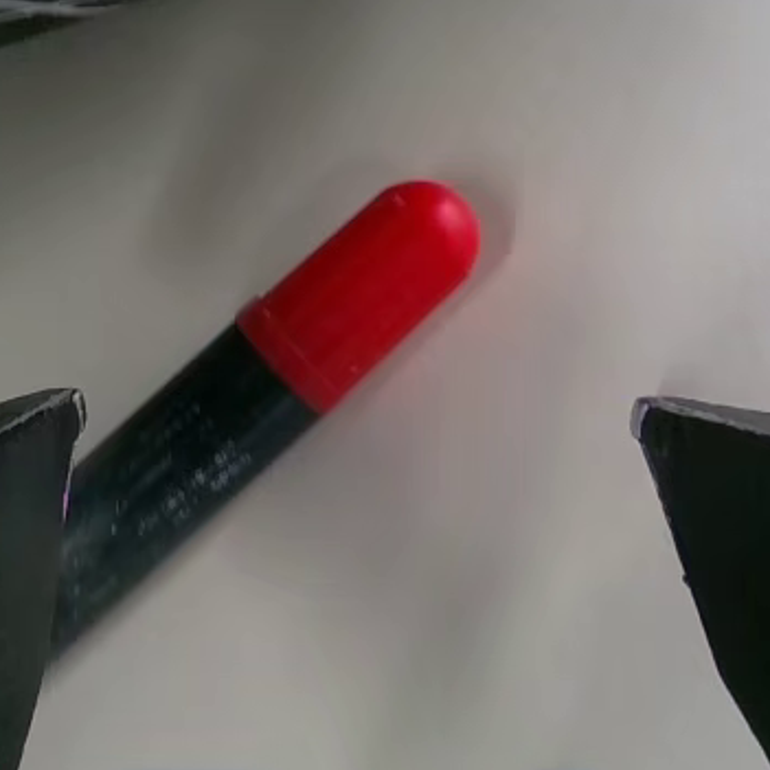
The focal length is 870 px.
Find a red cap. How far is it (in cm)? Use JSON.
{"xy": [400, 257], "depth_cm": 11.5}
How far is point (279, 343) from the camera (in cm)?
11.7
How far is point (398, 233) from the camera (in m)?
0.115
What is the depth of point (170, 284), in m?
0.129
